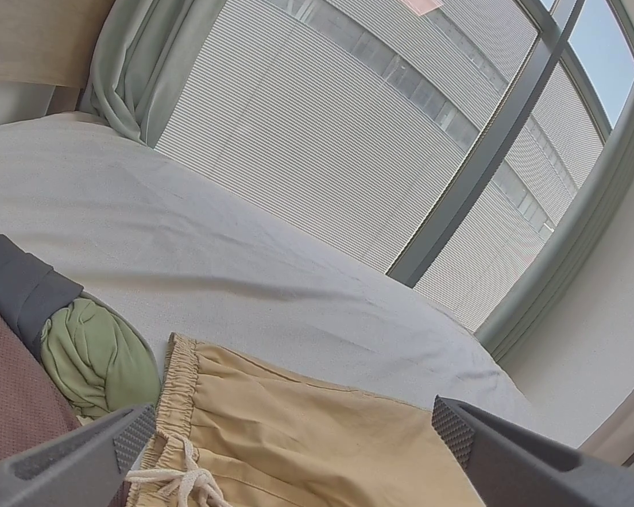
* **distant one of the surface at [129, 15], the surface at [403, 57]:** the surface at [403, 57]
* **camera range to the surface at [134, 35]:** 69 centimetres
* **lens-to-surface at [201, 194] distance:** 82 centimetres
